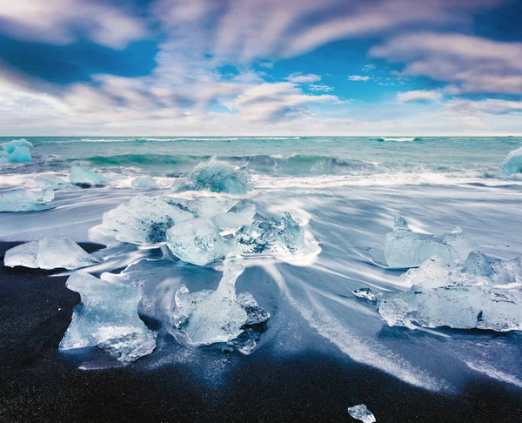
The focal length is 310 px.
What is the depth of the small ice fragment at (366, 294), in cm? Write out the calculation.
Endpoints: (352, 291), (377, 299)
Actual size ≈ 20.3 cm
Size in the image = sqrt((377 - 352)^2 + (299 - 291)^2) = 26 px
Depth = focal length * actual size / size in the image = 310 * 20.3 / 26 = 242.0 cm
